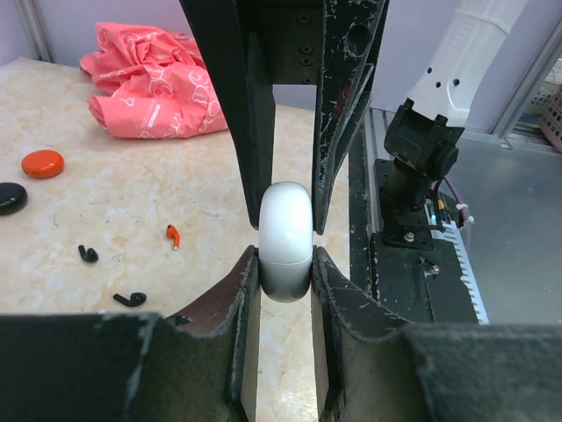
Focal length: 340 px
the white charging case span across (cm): 2.0
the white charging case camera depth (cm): 12.6
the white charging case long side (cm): 4.7
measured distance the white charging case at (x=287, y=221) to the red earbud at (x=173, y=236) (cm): 31.9
